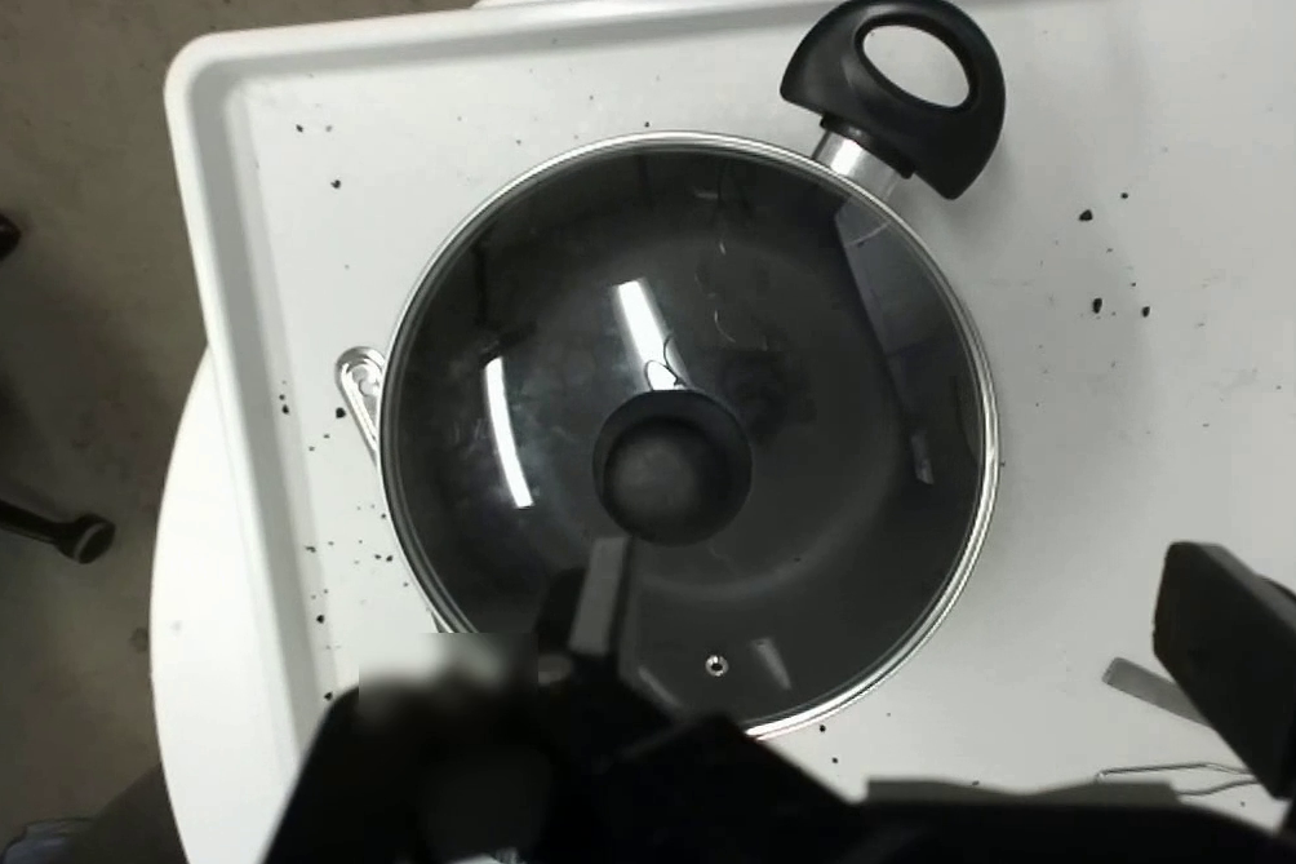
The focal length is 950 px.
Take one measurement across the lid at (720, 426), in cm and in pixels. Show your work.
Actual size ≈ 25.5 cm
Endpoints: (409, 309), (981, 525)
Size in pixels = √((981 − 409)² + (525 − 309)²) = 611 px
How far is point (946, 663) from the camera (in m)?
0.51
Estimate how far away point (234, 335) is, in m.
0.49
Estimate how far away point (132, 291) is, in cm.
124.9
